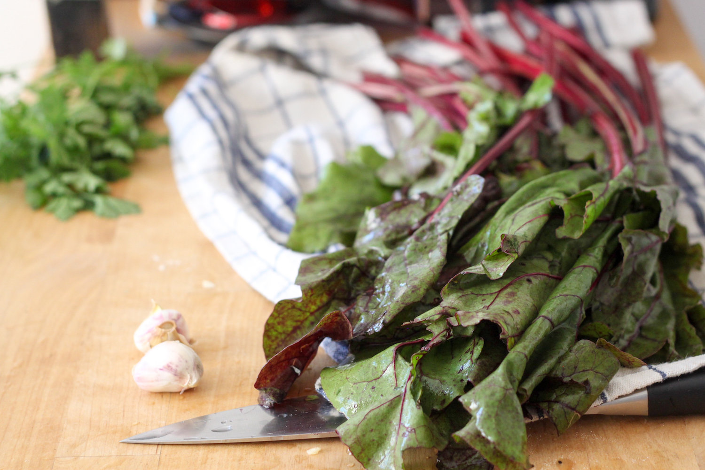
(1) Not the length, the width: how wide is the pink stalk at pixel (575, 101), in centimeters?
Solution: About 1.1 cm.
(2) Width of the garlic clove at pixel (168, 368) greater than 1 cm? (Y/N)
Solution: Y.
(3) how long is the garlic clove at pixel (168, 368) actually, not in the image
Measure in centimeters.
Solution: About 3.0 cm.
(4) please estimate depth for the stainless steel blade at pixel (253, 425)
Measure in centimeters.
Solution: About 38.1 cm.
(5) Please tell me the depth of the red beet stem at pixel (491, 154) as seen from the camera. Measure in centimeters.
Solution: About 46.1 cm.
